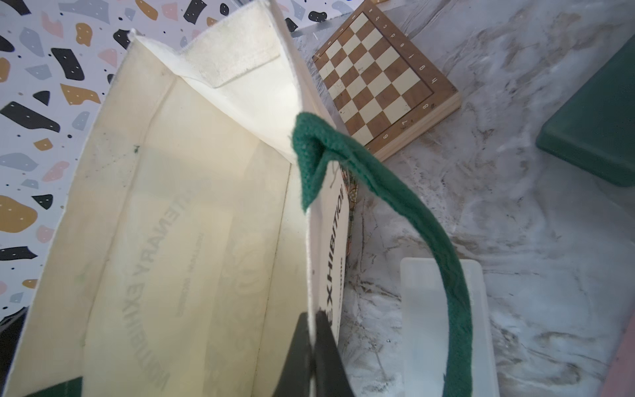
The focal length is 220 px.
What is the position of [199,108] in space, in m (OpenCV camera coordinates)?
(-0.101, -0.073, 0.198)

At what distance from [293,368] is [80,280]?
171 millimetres

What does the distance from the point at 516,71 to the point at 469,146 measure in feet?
0.27

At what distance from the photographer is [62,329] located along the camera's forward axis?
13.7cm

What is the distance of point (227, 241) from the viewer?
24.0cm

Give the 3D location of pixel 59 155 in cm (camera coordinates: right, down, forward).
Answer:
(-43.0, -6.5, 37.7)

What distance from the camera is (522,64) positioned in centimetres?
22.9

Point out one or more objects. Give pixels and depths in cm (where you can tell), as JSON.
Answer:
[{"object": "green strap", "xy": [412, 212]}, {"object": "dark green case", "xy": [601, 120]}, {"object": "frosted case", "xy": [443, 309]}, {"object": "wooden chessboard", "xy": [381, 79], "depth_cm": 29.6}]

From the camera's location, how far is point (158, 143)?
0.602 feet

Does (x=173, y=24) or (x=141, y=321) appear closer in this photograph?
(x=141, y=321)

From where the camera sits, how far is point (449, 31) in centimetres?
28.8

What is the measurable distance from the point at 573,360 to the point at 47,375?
348 millimetres

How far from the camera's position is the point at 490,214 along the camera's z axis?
0.21 m

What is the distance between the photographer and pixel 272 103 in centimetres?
17.1

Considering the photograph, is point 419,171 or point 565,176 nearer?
point 565,176

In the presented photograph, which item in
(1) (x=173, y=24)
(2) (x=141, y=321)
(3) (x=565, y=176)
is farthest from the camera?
(1) (x=173, y=24)

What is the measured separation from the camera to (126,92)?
163mm

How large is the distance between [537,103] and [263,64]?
0.847 ft
